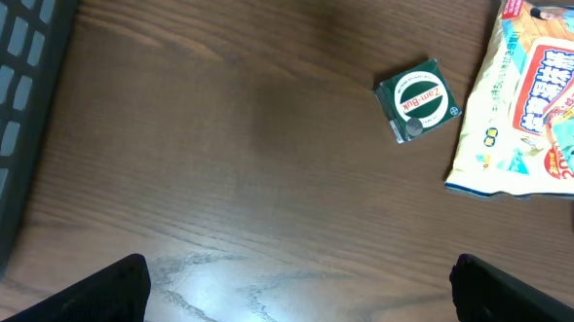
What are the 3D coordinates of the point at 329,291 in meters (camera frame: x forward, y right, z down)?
(0.307, 0.042, 0.128)

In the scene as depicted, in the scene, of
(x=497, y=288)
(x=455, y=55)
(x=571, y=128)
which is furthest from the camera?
(x=455, y=55)

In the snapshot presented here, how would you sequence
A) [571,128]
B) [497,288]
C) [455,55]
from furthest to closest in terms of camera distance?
[455,55]
[571,128]
[497,288]

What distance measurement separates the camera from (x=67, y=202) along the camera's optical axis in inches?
11.39

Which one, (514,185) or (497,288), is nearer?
(497,288)

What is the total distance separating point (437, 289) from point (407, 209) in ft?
0.287

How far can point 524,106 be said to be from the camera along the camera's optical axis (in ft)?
0.944

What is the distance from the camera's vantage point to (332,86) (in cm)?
31.9

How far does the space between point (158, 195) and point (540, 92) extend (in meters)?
0.366

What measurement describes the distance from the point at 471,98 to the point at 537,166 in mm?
89

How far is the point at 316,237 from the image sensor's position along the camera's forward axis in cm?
30.9

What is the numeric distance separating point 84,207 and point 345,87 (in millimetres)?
272

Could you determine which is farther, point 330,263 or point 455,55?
point 455,55

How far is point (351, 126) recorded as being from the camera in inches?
12.54

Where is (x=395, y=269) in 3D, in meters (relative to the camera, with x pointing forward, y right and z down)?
(0.315, 0.109, 0.110)

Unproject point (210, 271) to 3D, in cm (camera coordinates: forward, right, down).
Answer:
(29.7, -7.2, 10.4)

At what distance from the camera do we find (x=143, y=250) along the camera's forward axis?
0.293m

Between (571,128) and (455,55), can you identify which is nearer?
(571,128)

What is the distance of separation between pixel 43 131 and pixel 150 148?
0.309 feet

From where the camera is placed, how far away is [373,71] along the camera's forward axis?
1.064 feet

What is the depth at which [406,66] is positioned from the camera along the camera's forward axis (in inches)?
12.92

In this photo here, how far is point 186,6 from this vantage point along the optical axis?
311 mm

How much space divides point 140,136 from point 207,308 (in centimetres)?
17.2
